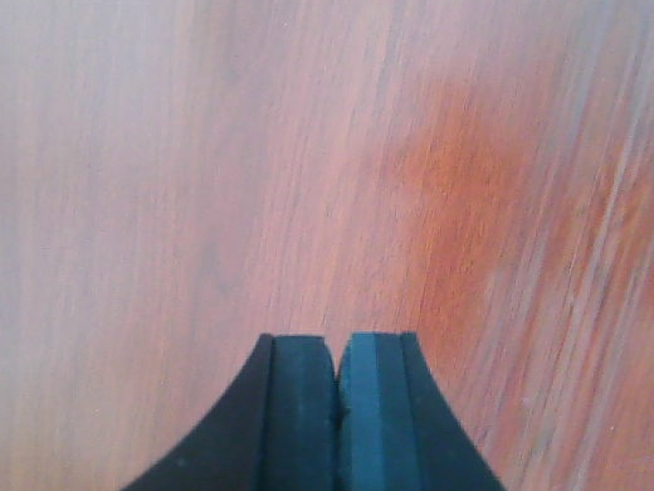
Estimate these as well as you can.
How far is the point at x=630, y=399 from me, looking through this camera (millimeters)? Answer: Roughly 224 mm
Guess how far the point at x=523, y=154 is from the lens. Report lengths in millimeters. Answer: Roughly 215 mm
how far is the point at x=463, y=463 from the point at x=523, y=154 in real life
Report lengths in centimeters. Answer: Roughly 15.9 cm
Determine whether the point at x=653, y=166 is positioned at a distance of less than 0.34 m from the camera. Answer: Yes
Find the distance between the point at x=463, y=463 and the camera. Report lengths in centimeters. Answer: Roughly 7.7 cm
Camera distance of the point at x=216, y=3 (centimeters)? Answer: Roughly 22.9 cm
